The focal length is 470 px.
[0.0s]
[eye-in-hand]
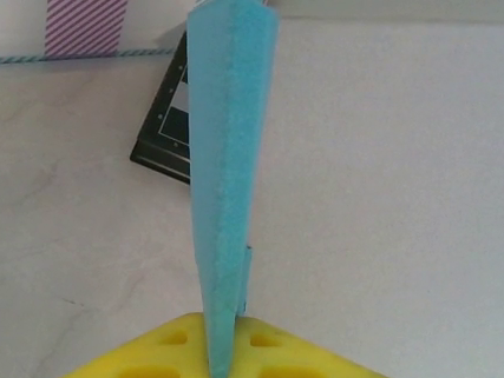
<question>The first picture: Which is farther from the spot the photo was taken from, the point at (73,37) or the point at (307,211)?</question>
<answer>The point at (73,37).</answer>
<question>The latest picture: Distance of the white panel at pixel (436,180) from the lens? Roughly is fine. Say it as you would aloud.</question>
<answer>Eleven centimetres.</answer>
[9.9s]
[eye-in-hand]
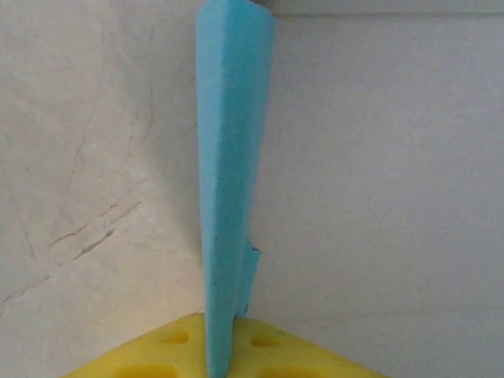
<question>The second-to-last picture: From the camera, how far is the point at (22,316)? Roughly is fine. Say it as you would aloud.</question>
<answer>Thirty-eight centimetres.</answer>
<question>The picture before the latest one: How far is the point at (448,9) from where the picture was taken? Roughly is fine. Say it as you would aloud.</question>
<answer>Nine centimetres.</answer>
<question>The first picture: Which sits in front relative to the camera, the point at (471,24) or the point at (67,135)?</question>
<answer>The point at (471,24).</answer>
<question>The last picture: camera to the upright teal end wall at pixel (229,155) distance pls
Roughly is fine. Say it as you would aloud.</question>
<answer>Six centimetres.</answer>
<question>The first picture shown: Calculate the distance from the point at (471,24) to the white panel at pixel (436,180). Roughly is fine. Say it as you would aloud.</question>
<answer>Three centimetres.</answer>
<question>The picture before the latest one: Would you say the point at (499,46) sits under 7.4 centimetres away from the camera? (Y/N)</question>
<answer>N.</answer>
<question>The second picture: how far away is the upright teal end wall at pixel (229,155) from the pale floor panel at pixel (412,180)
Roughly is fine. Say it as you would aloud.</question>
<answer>Six centimetres.</answer>
